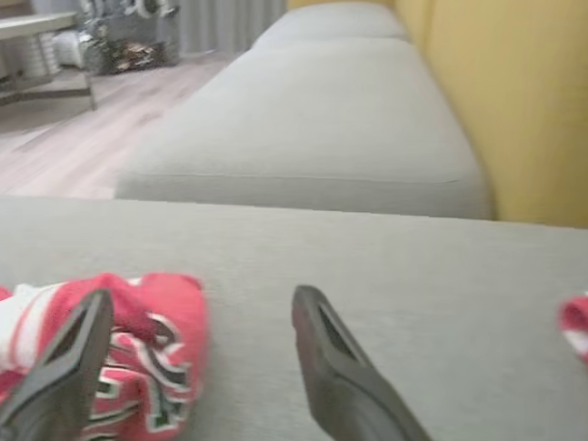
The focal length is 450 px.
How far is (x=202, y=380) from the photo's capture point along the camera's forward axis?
0.858 feet

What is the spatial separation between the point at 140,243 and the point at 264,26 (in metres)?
3.69

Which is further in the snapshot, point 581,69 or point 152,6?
point 152,6

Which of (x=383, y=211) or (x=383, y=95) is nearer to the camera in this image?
(x=383, y=211)

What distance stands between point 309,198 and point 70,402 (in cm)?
59.6

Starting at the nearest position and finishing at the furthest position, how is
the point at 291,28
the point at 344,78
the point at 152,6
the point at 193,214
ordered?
1. the point at 193,214
2. the point at 344,78
3. the point at 291,28
4. the point at 152,6

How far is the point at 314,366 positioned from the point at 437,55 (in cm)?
134.1

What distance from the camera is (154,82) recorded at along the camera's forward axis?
9.518ft

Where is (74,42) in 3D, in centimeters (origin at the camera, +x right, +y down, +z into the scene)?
(-170.9, -141.4, 336.5)

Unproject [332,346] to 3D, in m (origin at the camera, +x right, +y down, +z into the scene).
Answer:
(0.007, 0.025, 0.090)

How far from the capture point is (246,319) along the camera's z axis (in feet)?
1.02

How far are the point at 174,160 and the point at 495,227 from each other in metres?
0.46

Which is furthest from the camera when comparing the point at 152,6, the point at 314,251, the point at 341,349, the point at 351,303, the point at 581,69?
the point at 152,6

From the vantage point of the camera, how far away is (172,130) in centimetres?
79.2

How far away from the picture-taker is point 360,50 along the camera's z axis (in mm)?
1329

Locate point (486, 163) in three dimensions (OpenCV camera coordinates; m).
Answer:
(0.281, -0.082, 0.750)

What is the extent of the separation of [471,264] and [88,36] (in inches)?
140.69

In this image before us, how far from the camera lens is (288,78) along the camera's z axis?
1050mm

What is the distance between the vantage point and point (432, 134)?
30.50 inches

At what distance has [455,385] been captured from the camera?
272 millimetres

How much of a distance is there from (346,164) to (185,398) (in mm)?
531

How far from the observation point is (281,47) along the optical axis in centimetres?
140.1

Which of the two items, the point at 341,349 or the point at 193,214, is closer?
the point at 341,349
